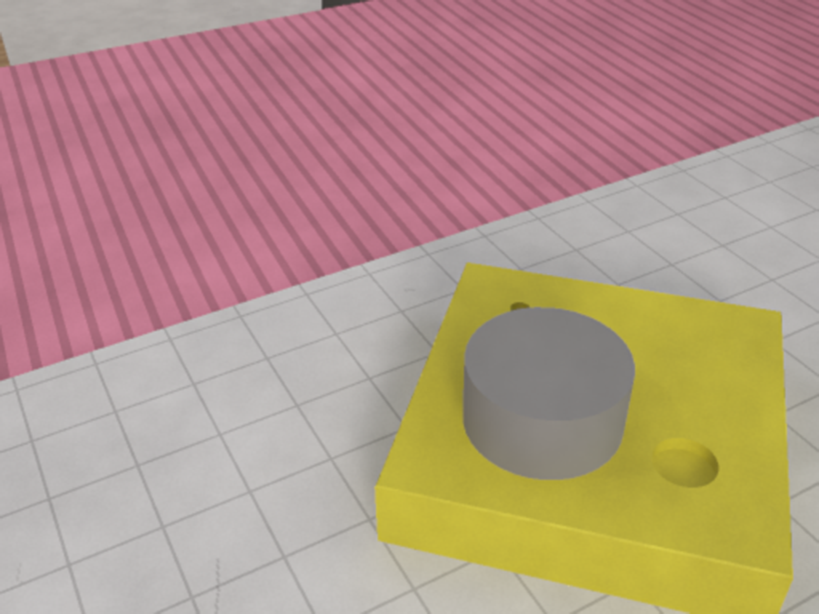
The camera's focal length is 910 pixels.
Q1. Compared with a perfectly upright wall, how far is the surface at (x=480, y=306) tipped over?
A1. 90 degrees

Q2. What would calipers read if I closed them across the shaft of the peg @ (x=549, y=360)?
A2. 0.05 m

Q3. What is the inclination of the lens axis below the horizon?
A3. 39 degrees

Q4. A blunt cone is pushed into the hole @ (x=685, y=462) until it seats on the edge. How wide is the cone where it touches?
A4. 0.02 m

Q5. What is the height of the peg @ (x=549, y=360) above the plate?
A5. 0.02 m

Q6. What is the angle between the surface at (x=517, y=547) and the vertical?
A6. 0 degrees

